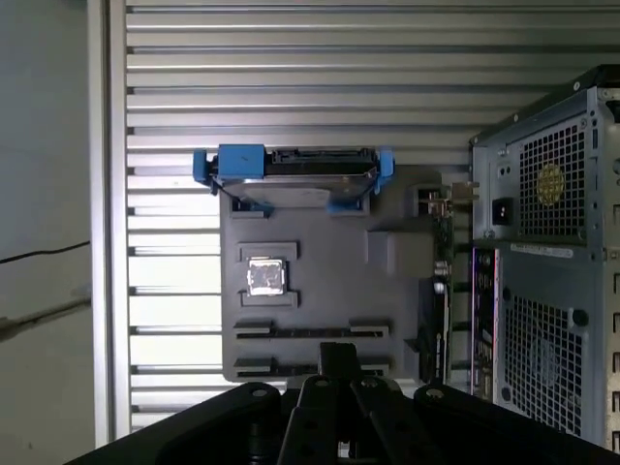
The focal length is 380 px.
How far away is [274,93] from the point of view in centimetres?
37.5

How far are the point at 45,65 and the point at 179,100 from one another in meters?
1.14

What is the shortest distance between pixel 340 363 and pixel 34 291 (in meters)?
1.37

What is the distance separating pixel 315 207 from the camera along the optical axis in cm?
36.6

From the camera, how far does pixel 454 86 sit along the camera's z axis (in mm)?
377

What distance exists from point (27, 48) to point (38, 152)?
1.068ft

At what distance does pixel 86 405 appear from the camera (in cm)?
118.1

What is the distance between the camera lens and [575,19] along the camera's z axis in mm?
378

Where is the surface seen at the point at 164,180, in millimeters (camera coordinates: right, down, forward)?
(-144, -56, 375)

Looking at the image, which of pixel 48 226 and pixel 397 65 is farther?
pixel 48 226

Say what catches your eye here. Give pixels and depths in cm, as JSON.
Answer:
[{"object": "small square processor chip", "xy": [263, 277], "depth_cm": 35.9}]

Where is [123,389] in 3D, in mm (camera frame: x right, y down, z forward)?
(-186, 152, 378)

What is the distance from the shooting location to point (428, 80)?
0.38 meters

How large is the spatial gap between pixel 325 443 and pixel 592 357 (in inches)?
8.38

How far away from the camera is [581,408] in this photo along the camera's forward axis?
0.745 ft

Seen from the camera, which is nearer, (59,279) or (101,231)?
(101,231)

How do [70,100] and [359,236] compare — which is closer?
[359,236]

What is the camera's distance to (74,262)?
3.869 feet
